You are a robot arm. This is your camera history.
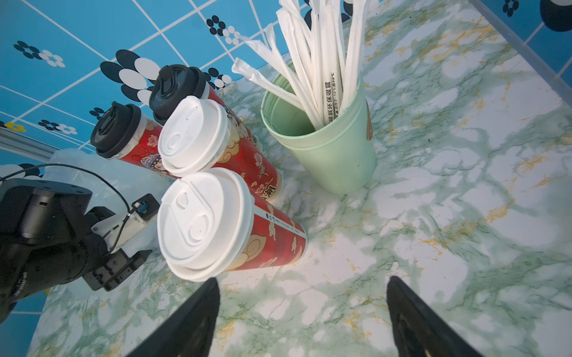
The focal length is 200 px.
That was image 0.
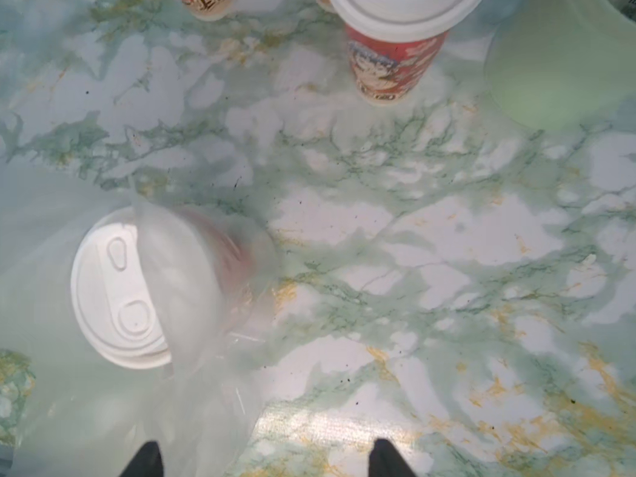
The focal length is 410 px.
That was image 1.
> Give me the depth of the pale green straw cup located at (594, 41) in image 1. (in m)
0.249 m.
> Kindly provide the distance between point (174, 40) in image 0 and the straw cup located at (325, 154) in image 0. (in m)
0.469 m.
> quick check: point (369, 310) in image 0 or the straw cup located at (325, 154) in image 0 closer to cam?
The straw cup located at (325, 154) in image 0.
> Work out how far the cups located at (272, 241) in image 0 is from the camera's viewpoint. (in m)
0.189 m.
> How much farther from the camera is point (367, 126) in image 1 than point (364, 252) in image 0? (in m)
0.126 m.
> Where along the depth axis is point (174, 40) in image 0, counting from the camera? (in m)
0.446 m.
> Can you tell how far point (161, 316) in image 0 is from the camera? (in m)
0.339 m.
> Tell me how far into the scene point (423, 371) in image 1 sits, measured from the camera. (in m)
0.379 m.
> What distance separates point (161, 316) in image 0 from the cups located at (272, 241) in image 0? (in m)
0.307 m.
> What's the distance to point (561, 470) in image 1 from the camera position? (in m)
0.373 m.
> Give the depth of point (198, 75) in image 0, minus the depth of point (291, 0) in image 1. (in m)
-0.128 m.
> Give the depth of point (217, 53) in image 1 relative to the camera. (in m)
0.392 m.
